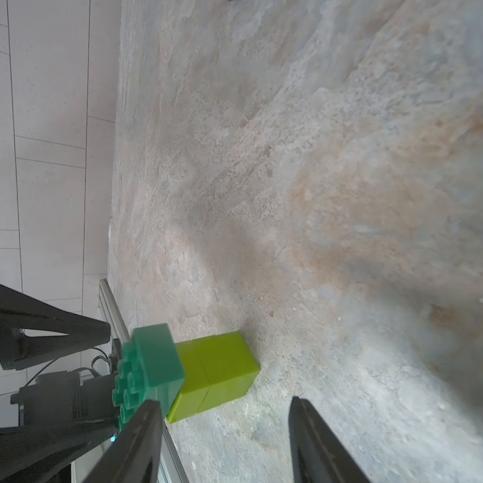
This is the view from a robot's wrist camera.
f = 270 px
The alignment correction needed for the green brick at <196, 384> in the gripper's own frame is 1.8 cm to the left and 5.4 cm down.
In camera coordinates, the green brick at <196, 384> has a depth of 16.8 cm.
